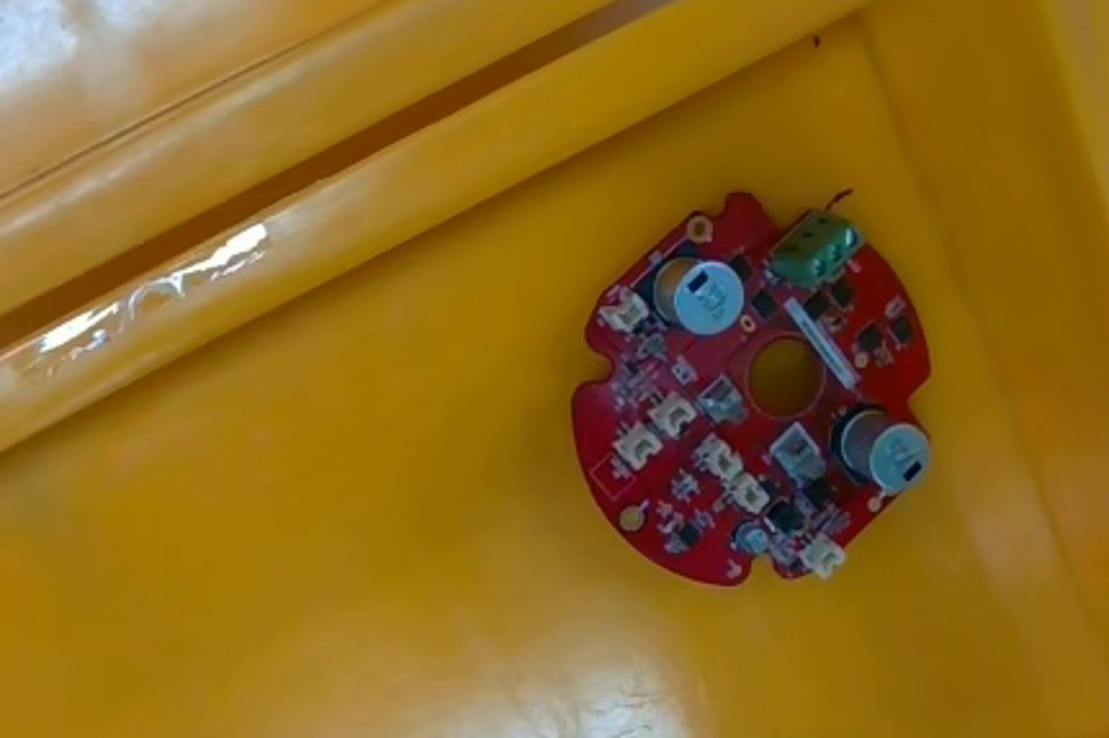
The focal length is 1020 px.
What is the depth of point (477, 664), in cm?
25.5
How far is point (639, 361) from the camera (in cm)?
23.2
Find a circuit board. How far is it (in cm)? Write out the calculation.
Pixel: (678, 443)
Opposite edges: (619, 531), (886, 264)
Apparent size = √((886 − 619)² + (531 − 264)²) = 378 px
True size ≈ 9.1 cm
Distance = focal length × true size ÷ apparent size = 1020 × 9.1 ÷ 378 = 24.6 cm
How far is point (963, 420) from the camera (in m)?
0.256
